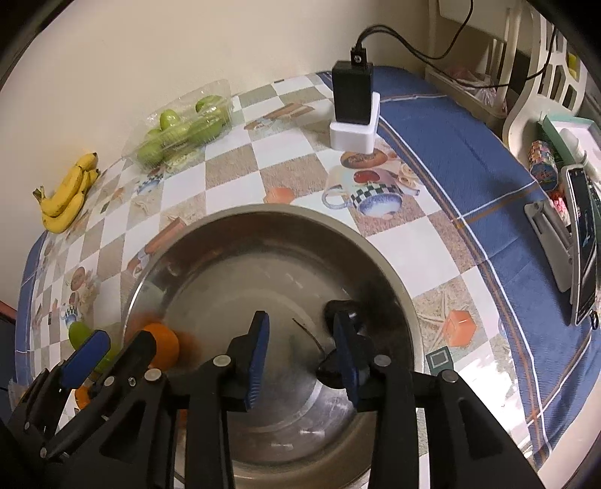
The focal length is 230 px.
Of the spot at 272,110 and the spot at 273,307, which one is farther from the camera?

the spot at 272,110

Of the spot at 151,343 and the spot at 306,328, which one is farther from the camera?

the spot at 306,328

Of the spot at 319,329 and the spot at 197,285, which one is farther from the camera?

the spot at 197,285

